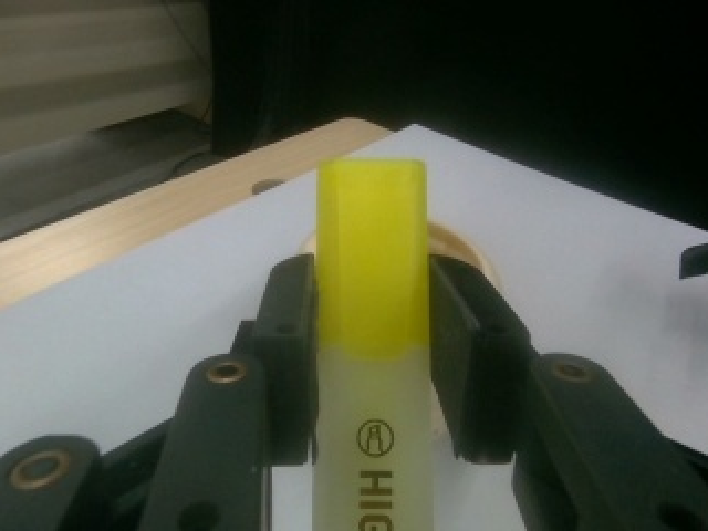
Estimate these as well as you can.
### Is the camera closer to the highlighter at 372,321 than to the surface at 695,160? (yes/no)
yes

### Give me the depth of the surface at 401,366. Roughly is fine.
9 cm

### Estimate the distance from the camera to the surface at 91,228. Roughly is fine.
41 cm

